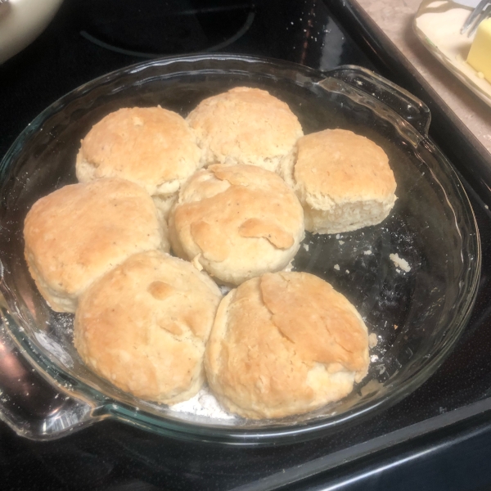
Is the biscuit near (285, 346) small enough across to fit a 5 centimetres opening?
nope
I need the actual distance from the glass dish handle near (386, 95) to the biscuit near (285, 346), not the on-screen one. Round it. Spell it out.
twenty-one centimetres
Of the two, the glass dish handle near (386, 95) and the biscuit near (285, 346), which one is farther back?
the glass dish handle
